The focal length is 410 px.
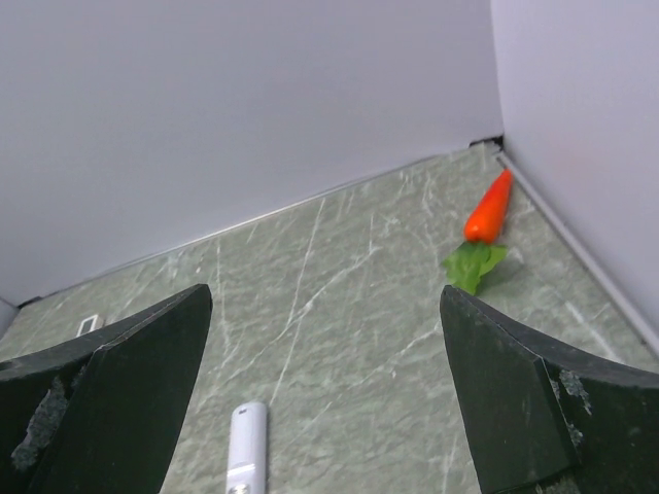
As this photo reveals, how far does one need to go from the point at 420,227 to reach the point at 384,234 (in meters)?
0.061

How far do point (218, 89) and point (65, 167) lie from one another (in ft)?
1.133

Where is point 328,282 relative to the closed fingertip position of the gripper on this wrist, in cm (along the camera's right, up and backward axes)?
(-0.8, -4.1, -49.5)

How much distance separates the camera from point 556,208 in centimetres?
60.6

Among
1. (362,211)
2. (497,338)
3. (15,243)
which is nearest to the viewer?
(497,338)

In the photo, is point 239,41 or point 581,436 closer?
point 581,436

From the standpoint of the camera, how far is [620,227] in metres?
0.456

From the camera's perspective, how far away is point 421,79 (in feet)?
2.325

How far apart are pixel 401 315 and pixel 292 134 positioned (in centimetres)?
40.8

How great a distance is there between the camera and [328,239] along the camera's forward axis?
0.722 metres

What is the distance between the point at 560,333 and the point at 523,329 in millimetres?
417

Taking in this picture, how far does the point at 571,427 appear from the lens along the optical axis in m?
0.065

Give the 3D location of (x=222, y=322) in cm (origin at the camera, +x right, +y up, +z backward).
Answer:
(-18.8, -12.8, -66.5)

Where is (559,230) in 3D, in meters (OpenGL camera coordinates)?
(0.308, 0.021, -0.557)

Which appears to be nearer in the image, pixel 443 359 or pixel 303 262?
pixel 443 359

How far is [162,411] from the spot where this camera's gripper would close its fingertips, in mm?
64

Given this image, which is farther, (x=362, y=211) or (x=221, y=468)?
(x=362, y=211)

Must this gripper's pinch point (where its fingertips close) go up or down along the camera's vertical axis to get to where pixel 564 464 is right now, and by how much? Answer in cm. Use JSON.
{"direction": "down", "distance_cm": 1.9}

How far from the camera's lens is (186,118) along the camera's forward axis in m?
0.725

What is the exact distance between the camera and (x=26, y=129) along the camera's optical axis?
0.712 m

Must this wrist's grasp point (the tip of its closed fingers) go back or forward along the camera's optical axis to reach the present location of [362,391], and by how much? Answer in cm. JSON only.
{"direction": "forward", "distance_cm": 33.8}

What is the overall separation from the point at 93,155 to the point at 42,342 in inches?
15.63

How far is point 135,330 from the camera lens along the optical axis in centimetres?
9.8

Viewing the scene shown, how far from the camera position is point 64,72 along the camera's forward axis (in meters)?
0.655

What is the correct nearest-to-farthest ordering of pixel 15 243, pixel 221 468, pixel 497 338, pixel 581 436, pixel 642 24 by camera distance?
pixel 581 436 < pixel 497 338 < pixel 642 24 < pixel 221 468 < pixel 15 243

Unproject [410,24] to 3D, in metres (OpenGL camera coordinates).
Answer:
(0.118, 0.355, -0.646)

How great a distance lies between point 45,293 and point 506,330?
3.837 feet
